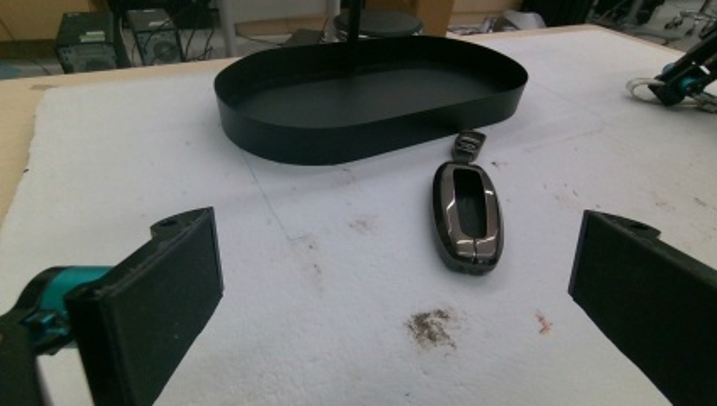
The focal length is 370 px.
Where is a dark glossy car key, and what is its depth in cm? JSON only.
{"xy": [467, 207], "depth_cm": 22.0}
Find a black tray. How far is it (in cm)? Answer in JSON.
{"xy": [332, 104], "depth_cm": 33.8}
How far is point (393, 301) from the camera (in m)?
0.18
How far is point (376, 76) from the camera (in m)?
0.39
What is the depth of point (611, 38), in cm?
60.9
